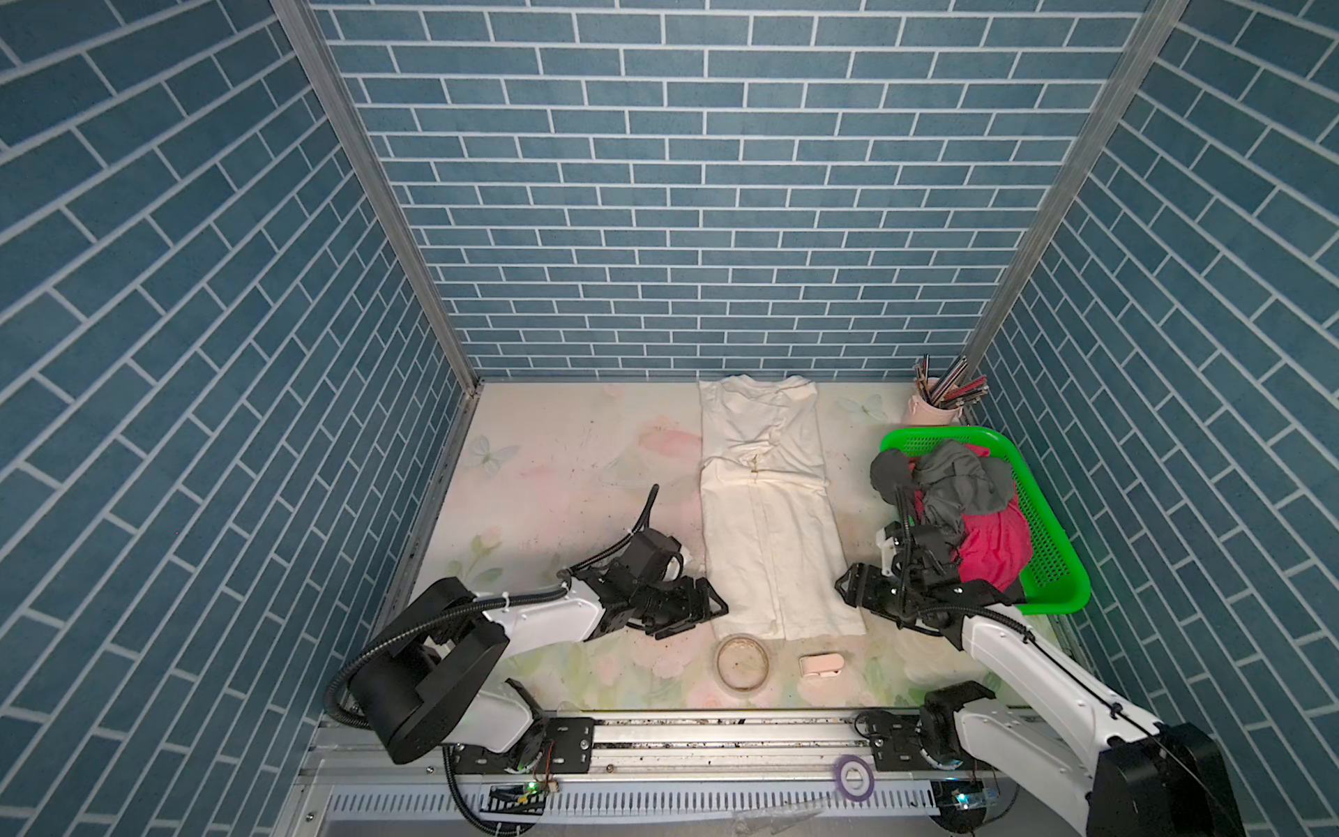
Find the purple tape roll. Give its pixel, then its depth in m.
(844, 765), 0.729 m
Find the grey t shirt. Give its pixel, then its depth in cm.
(961, 480), 90.9 cm
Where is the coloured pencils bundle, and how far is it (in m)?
(948, 388), 1.077 m
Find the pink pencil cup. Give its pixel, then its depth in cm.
(919, 411), 106.2 cm
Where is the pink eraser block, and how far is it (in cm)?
(830, 665), 80.7 cm
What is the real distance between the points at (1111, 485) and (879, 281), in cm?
54.5
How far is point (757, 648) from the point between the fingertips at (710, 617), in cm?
8.9
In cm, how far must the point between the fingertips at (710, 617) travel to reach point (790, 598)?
14.9
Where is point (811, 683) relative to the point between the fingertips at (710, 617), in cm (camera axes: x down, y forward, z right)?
9.2, -3.5, 15.8
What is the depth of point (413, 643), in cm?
44.9
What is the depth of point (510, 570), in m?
0.94
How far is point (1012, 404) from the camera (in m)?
1.08
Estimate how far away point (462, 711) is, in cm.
45.8
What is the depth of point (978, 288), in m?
1.08
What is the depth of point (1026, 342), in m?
1.03
